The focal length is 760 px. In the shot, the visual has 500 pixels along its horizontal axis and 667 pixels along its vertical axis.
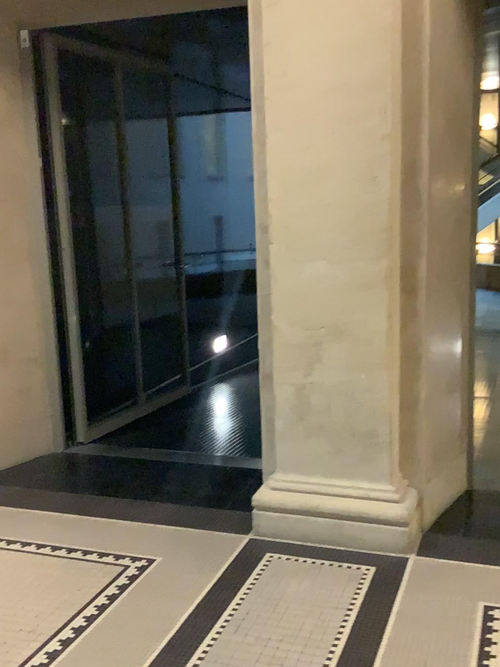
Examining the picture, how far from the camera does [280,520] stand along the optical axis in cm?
345

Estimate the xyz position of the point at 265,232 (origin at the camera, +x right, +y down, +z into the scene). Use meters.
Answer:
(0.07, -0.44, 3.36)

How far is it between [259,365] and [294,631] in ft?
4.04

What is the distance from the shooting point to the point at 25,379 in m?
4.64

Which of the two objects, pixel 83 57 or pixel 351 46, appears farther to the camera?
pixel 83 57

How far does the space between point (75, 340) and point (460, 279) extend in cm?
242

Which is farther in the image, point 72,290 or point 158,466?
point 72,290

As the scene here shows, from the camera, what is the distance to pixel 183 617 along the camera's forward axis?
2810mm

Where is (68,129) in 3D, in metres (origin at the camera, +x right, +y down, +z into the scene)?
(-1.08, -1.22, 4.56)

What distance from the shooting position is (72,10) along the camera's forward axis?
414 centimetres

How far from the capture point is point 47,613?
2877 millimetres

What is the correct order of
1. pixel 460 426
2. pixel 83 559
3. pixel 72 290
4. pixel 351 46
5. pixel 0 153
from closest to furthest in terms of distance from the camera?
1. pixel 351 46
2. pixel 83 559
3. pixel 460 426
4. pixel 0 153
5. pixel 72 290

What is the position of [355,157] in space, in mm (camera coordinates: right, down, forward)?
(437, -726, 3142)

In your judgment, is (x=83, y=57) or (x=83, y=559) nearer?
(x=83, y=559)

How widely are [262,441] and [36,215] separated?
2080 mm

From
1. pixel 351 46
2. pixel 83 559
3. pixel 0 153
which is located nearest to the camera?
pixel 351 46

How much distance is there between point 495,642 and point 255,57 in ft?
8.05

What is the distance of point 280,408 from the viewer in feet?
11.3

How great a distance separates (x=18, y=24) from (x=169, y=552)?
2.99 m

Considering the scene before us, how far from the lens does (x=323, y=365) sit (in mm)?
3355

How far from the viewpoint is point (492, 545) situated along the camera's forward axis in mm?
3284

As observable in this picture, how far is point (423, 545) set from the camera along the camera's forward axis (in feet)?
10.8

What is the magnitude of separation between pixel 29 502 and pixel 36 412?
878mm
